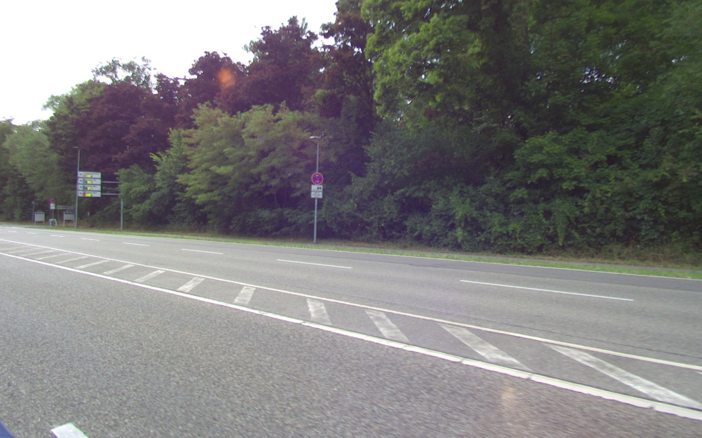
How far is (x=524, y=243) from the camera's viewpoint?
16.1m

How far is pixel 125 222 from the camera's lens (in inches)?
1631

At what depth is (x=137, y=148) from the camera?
3611 centimetres

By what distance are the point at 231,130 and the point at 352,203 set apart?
362 inches

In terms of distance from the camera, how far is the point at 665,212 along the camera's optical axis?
14.1 metres

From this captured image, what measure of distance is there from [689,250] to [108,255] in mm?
19030

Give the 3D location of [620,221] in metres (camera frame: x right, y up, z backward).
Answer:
(8.89, -0.09, -14.78)

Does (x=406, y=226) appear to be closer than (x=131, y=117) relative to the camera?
Yes

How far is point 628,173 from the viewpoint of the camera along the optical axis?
608 inches

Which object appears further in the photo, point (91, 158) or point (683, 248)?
point (91, 158)

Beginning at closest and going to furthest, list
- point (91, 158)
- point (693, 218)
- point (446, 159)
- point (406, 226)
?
1. point (693, 218)
2. point (446, 159)
3. point (406, 226)
4. point (91, 158)

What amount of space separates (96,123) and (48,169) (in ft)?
35.7

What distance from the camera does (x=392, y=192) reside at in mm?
20844

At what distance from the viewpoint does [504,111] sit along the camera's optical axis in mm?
20504

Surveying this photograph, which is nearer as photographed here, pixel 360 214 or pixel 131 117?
pixel 360 214

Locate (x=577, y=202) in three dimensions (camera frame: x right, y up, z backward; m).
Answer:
(8.07, 0.58, -15.86)

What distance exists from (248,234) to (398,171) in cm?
1182

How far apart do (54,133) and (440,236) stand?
149 feet

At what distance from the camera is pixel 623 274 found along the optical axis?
1008cm

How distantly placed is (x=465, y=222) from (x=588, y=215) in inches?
165

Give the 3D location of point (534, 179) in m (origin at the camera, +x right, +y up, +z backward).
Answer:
(7.10, 1.50, -17.07)

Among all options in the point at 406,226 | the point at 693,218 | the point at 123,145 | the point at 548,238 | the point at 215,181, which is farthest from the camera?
the point at 123,145

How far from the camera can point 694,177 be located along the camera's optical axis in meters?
13.0
